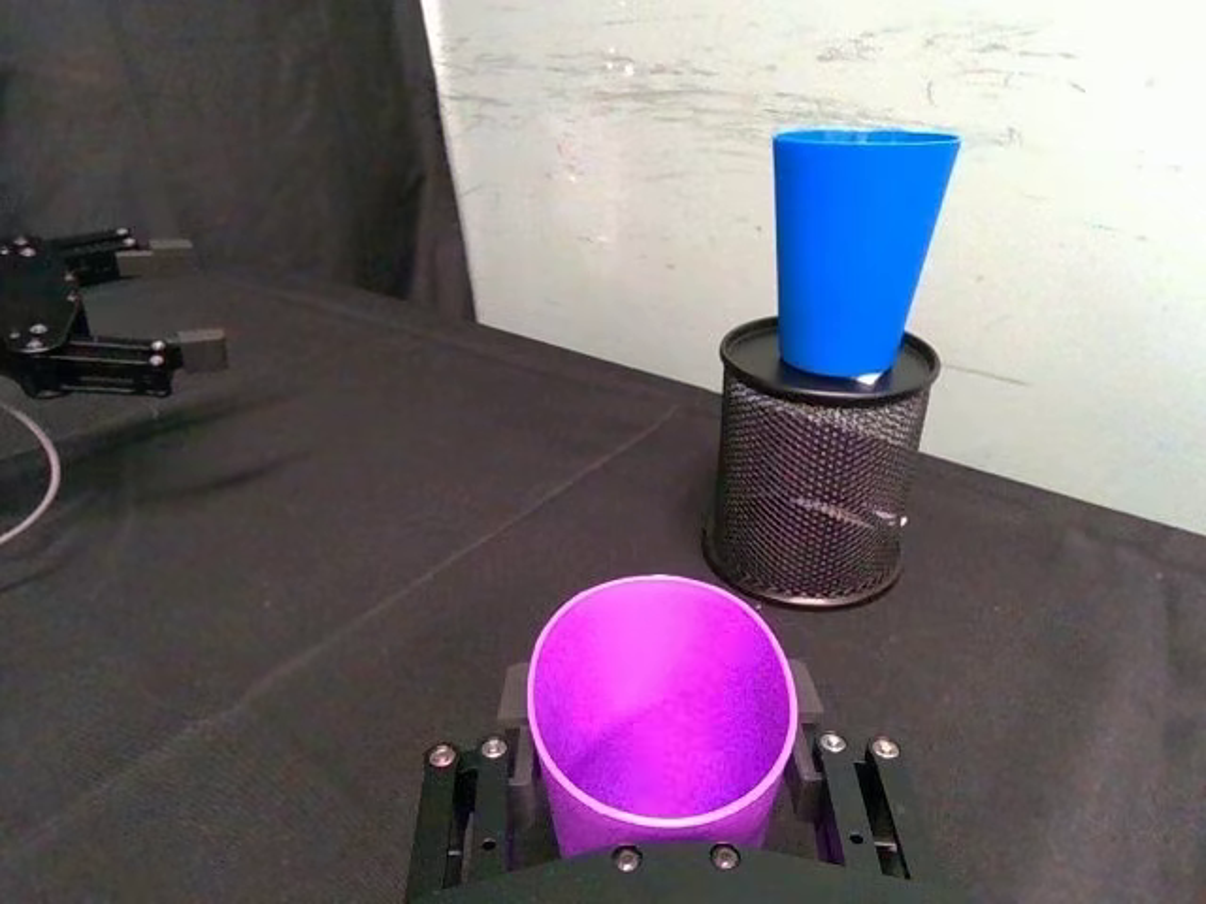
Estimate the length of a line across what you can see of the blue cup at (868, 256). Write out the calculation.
Physical size ~ 5.1 cm
Edges: (777, 256), (926, 256)
Size in pixels = 926 - 777 = 149 px
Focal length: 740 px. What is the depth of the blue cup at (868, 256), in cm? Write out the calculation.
Distance = focal length * physical size / size in pixels = 740 * 5.1 / 149 = 25.3 cm
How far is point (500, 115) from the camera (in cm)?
90.4
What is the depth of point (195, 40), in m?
0.731
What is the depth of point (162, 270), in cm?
37.5
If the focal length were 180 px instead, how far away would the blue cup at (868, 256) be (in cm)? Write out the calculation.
Distance = focal length * physical size / size in pixels = 180 * 5.1 / 149 = 6.2 cm
